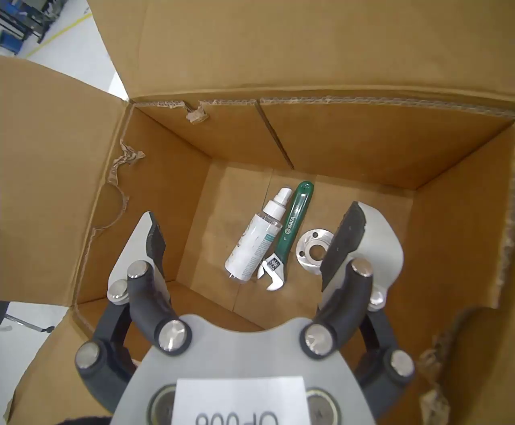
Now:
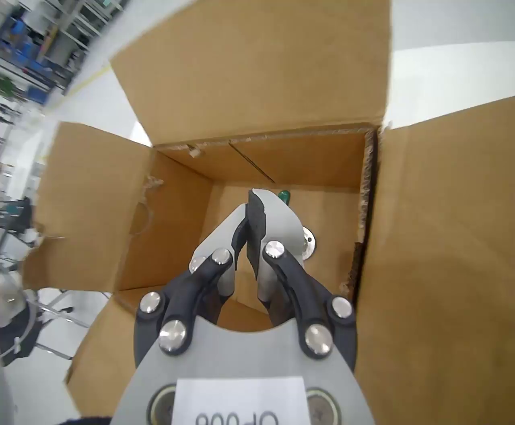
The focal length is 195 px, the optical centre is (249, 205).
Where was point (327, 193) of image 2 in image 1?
[363, 192]
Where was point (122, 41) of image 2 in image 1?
out of view
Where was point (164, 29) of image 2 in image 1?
out of view
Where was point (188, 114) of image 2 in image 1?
[191, 51]
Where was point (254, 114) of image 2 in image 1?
[312, 59]
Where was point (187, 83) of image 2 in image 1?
out of view
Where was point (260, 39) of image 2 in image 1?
out of view
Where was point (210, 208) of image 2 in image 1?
[204, 193]
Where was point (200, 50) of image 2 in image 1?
out of view
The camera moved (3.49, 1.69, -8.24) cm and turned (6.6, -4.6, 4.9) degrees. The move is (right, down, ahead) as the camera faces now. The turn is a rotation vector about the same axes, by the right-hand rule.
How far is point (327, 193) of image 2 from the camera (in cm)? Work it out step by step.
In image 1: (363, 192)
Lens distortion: small
Corrected for the turn = (363, 192) rotated by (-6.6, 4.6, -4.9) degrees = (384, 204)
Disparity in x = 384 − 327 = 57 px
Pixels from centre = 384 − 249 = 135 px
Depth = (focal length × move right − pixels from centre × move ahead) / disparity = (195 × 3.49 − 135 × (-8.24)) / 57 = (680.55 − (-1112.4)) / 57 = 1792.95 / 57 = 31.5 cm
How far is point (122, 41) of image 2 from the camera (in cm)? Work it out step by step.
In image 1: out of view, so can't triangulate
Depth ≈ 281.1 cm
